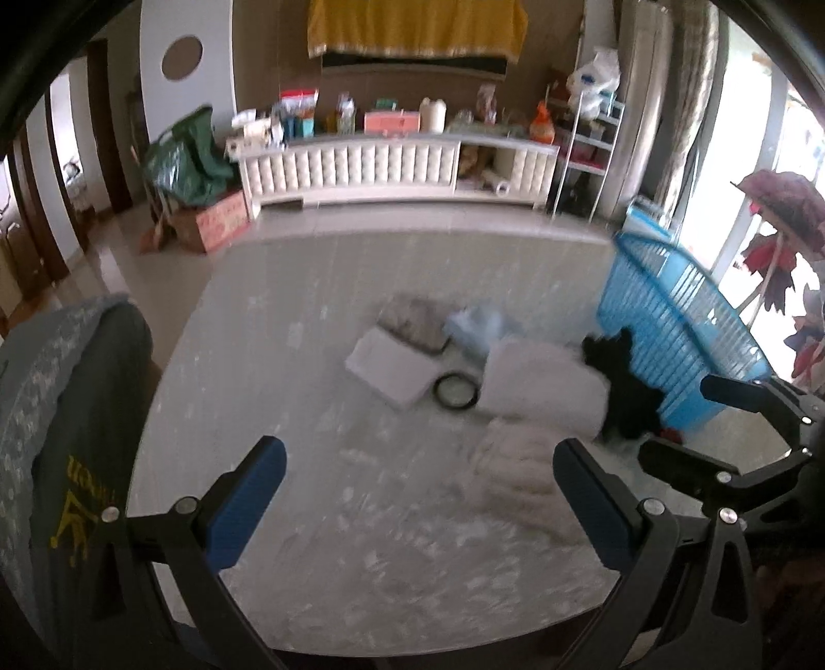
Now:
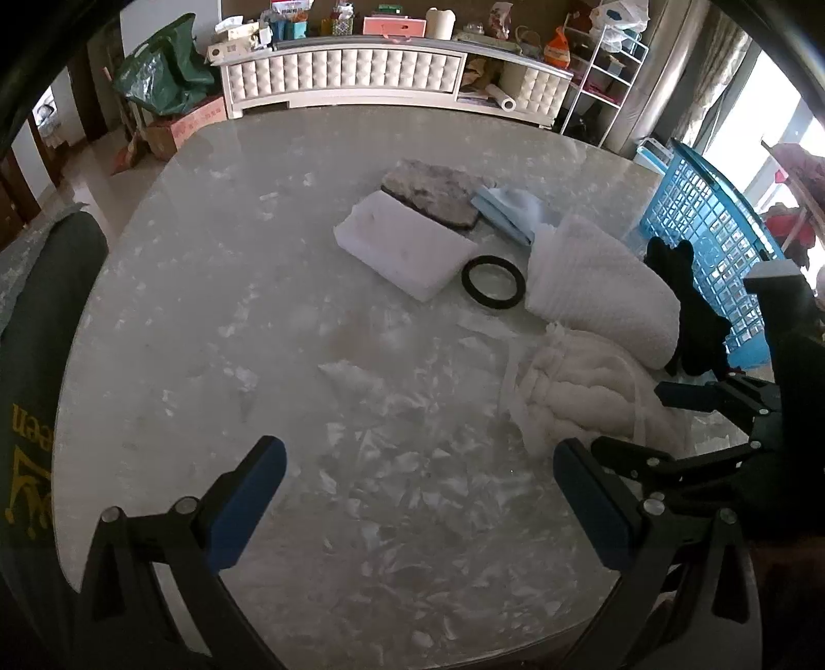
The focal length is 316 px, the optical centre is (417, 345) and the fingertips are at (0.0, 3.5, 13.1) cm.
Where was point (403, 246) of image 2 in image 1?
[390, 372]
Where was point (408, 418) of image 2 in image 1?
[394, 484]
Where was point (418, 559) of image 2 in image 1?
[401, 574]
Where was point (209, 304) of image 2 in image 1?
[259, 408]
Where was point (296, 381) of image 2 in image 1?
[323, 461]
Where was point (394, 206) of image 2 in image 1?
[385, 340]
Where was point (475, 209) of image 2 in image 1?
[445, 335]
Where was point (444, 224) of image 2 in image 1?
[422, 350]
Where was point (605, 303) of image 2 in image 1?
[535, 399]
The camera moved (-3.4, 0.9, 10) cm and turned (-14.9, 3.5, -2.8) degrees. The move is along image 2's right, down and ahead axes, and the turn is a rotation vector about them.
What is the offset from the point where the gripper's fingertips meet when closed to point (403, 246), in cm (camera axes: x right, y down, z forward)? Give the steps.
In image 1: (390, 372)
Lens distortion: small
Without the rotation = (390, 372) rotated by (14.9, -3.5, 2.8) degrees = (371, 287)
Disparity in y = 287 − 246 = 41 px
Pixels from centre = 287 − 345 = -58 px
Depth = (focal length × move down − pixels from centre × move ahead) ÷ disparity = (316 × 0.9 − (-58) × 10) ÷ 41 = (284.4 − (-580)) ÷ 41 = 864.4 ÷ 41 = 21.1 cm
Right of the camera ≈ -1.0 cm
Down from the camera ≈ -6.9 cm
Offset = (right, down, depth) − fingertips = (-1.0, -6.9, 21.1) − (0.0, 3.5, 13.1) = (-1.0, -10.4, 8.0) cm
Between the fingers? no
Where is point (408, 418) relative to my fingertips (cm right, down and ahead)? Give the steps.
In image 1: (394, 484)
Lens distortion: small
Without the rotation = (394, 484) rotated by (14.9, -3.5, 2.8) degrees = (372, 393)
Disparity in x = 372 − 408 = -36 px
Pixels from centre = 372 − 417 = -45 px
Depth = (focal length × move right − pixels from centre × move ahead) ÷ disparity = (316 × (-3.4) − (-45) × 10) ÷ (-36) = (-1074.4 − (-450)) ÷ (-36) = -624.4 ÷ (-36) = 17.3 cm
Right of the camera = (x − centre x) × depth ÷ focal length = (408 − 417) × 17.3 ÷ 316 = -0.5 cm
Down from the camera = (y − centre y) × depth ÷ focal length = (418 − 345) × 17.3 ÷ 316 = 4.0 cm
Offset = (right, down, depth) − fingertips = (-0.5, 4.0, 17.3) − (0.0, 3.5, 13.1) = (-0.5, 0.5, 4.2) cm
Between the fingers? no
